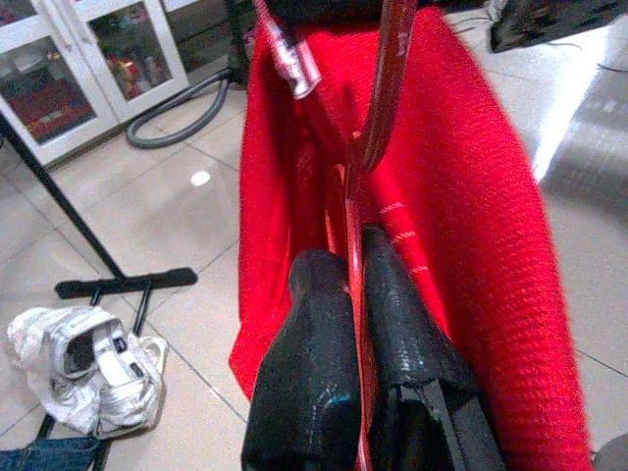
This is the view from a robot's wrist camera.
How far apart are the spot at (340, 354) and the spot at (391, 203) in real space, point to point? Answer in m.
I'd say 0.052 metres.
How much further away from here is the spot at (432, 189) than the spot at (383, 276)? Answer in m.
Close to 0.023 metres.
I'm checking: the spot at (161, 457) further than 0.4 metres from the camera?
yes
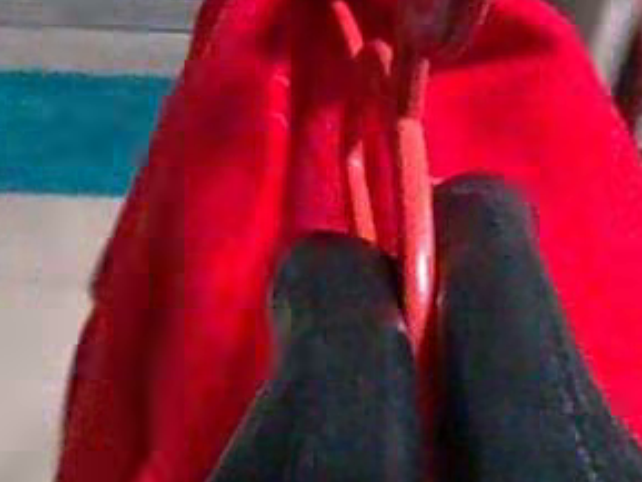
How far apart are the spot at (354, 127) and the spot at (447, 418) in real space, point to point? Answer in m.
I'd say 0.064 metres.
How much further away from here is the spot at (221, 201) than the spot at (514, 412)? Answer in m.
Close to 0.067 metres.
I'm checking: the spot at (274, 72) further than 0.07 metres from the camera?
yes
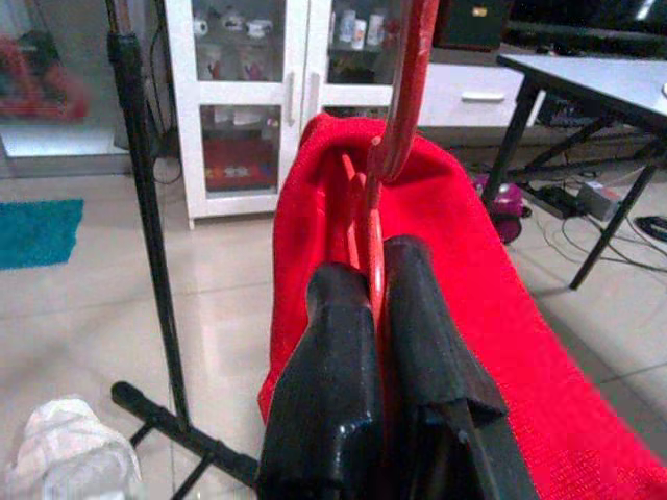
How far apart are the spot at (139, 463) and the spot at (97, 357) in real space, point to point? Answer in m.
I'd say 0.278 metres.
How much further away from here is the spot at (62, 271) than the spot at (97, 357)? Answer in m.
Close to 0.198 metres.
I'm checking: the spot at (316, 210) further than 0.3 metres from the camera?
no
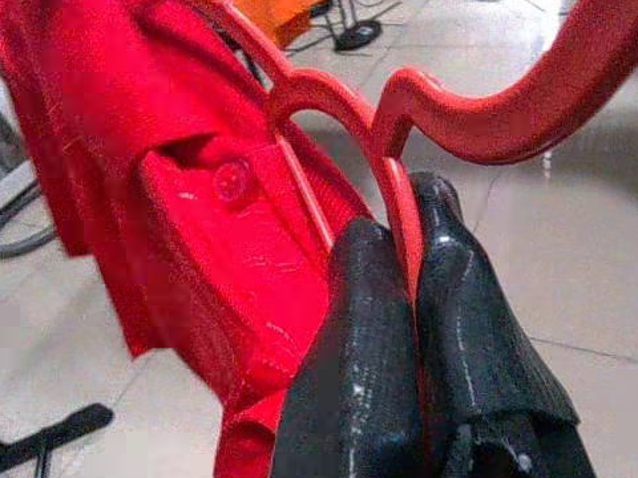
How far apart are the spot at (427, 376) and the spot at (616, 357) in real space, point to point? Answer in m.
I'd say 0.950 metres.
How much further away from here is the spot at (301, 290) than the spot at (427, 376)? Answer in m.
Close to 0.069 metres.
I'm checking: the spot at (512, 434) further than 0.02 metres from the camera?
yes
